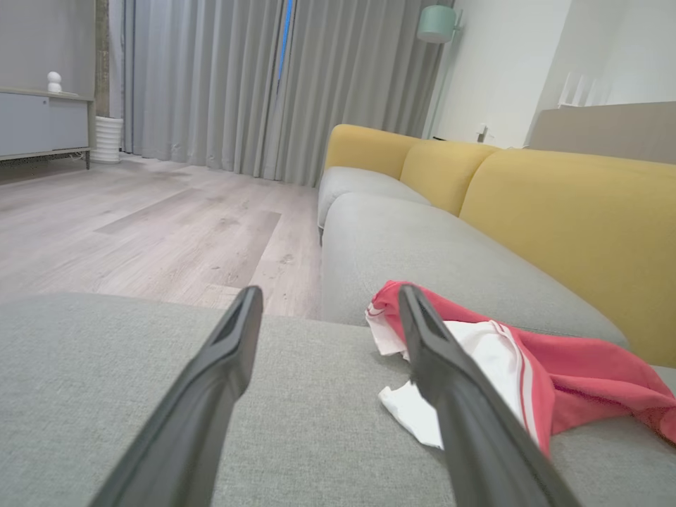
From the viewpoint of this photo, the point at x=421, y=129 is 3.46 m away.
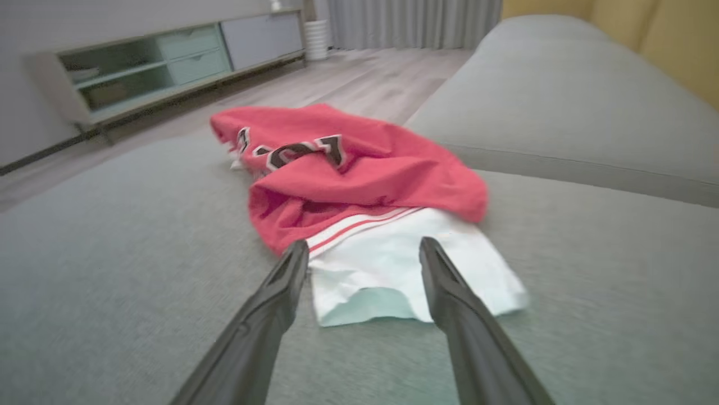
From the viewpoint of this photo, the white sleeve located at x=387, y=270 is 0.19 m away.
